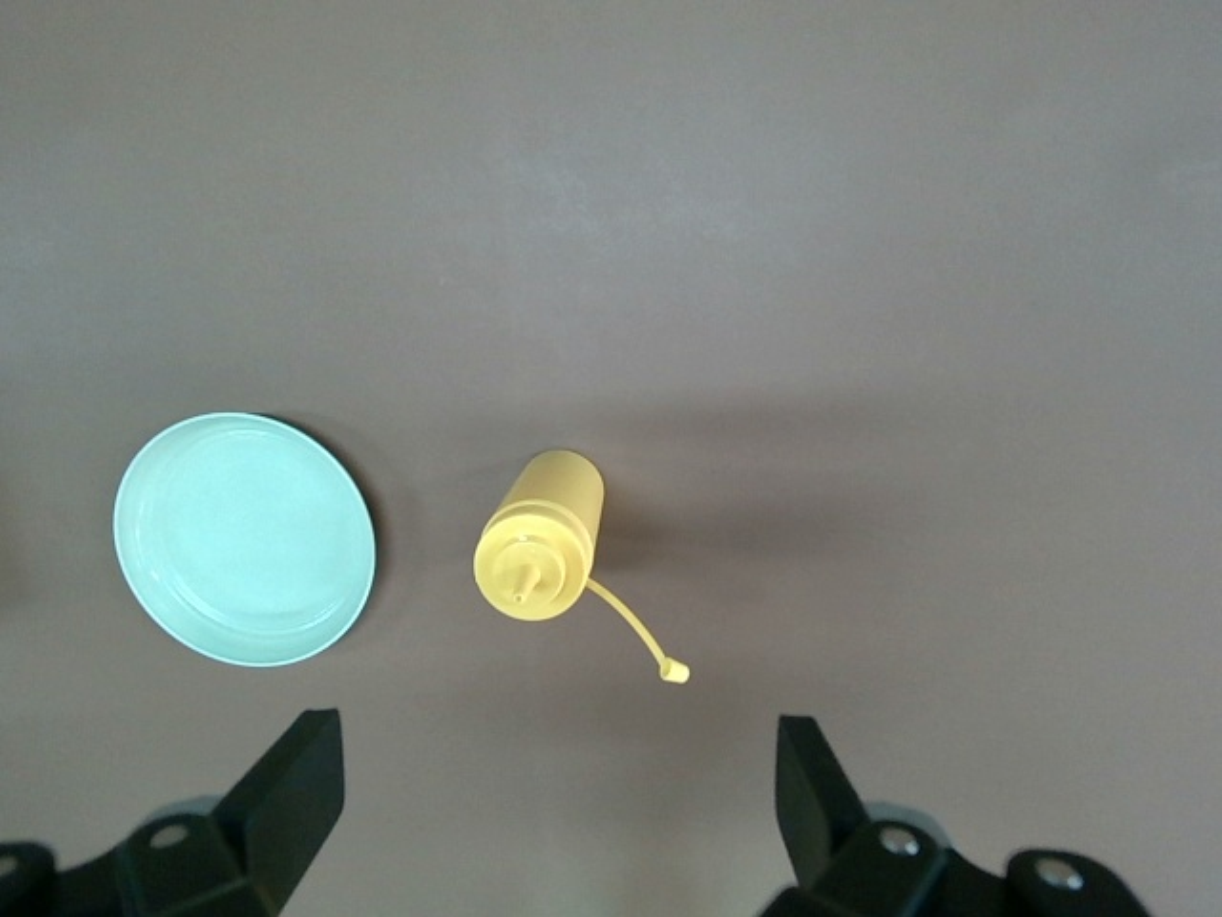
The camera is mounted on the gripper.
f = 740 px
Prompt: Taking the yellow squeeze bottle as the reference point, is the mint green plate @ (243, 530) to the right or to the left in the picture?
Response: Left.

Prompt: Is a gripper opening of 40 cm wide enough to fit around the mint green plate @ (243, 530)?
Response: Yes.

